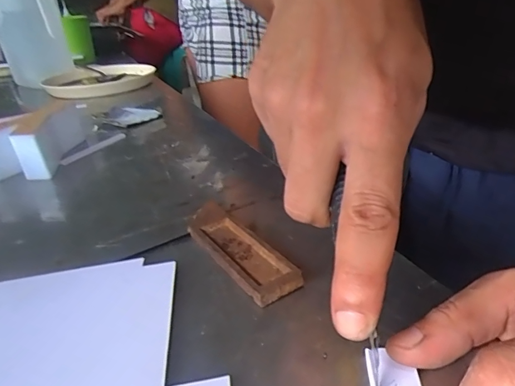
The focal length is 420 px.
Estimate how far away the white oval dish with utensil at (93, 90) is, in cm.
70.6
